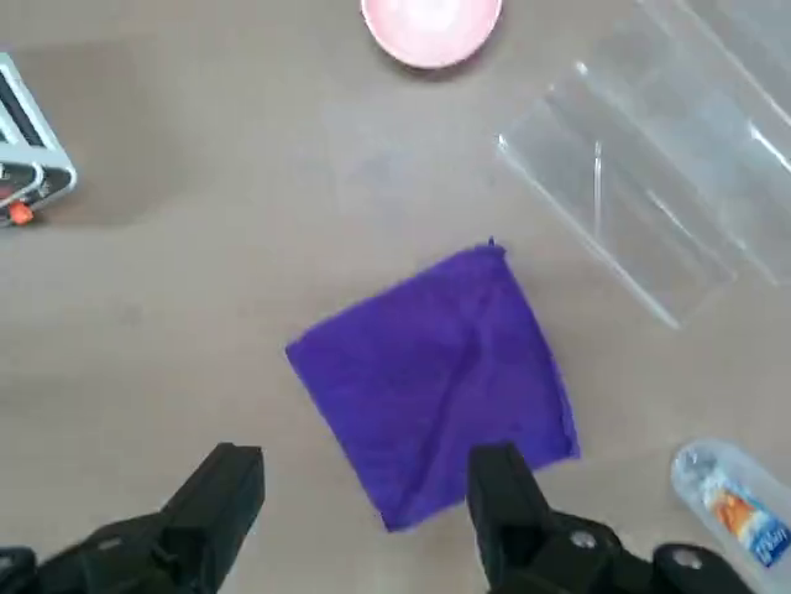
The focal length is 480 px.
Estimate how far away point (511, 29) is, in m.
0.49
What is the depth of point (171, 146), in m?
0.54
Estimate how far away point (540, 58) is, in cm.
49.6
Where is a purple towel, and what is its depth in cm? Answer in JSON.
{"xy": [438, 368], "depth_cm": 57.1}
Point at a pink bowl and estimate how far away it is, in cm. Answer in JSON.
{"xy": [427, 34], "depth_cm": 48.1}
